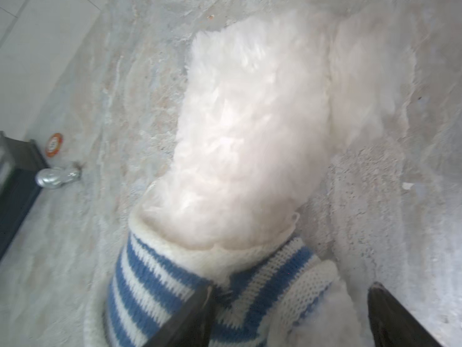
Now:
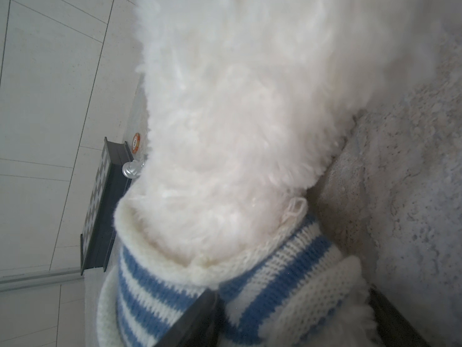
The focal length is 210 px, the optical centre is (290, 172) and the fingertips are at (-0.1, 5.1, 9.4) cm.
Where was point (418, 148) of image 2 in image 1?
[365, 196]
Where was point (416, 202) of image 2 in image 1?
[363, 231]
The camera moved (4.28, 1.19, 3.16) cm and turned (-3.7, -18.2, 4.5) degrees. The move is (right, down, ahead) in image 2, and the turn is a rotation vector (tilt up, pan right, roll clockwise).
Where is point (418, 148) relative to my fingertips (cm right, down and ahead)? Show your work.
In image 1: (365, 196)
Lens distortion: small
Without the rotation = (365, 196) rotated by (3.7, 18.2, -4.5) degrees = (454, 176)
Shift in x = 454 - 418 = 36 px
Pixels from centre = 454 - 290 = 164 px
Depth = (focal length * move right - pixels from centre * move ahead) / shift = (210 * 4.28 - 164 * 3.16) / 36 = (898.8 - 518.24) / 36 = 380.56 / 36 = 10.6 cm
Right of the camera = (x - centre x) * depth / focal length = (418 - 290) * 10.6 / 210 = 6.5 cm
Down from the camera = (y - centre y) * depth / focal length = (148 - 172) * 10.6 / 210 = -1.2 cm
From the fingertips = (right, down, depth) - fingertips = (6.5, -1.2, 10.6) - (-0.1, 5.1, 9.4) = (6.6, -6.3, 1.2) cm
Would the fingertips close on that exact spot? no
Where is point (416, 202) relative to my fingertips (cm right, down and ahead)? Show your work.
In image 1: (363, 231)
Lens distortion: small
Without the rotation = (363, 231) rotated by (3.7, 18.2, -4.5) degrees = (453, 216)
Shift in x = 453 - 416 = 37 px
Pixels from centre = 453 - 290 = 163 px
Depth = (focal length * move right - pixels from centre * move ahead) / shift = (210 * 4.28 - 163 * 3.16) / 37 = (898.8 - 515.08) / 37 = 383.72 / 37 = 10.4 cm
Right of the camera = (x - centre x) * depth / focal length = (416 - 290) * 10.4 / 210 = 6.2 cm
Down from the camera = (y - centre y) * depth / focal length = (202 - 172) * 10.4 / 210 = 1.5 cm
From the fingertips = (right, down, depth) - fingertips = (6.2, 1.5, 10.4) - (-0.1, 5.1, 9.4) = (6.3, -3.6, 1.0) cm
Would the fingertips close on that exact spot? no
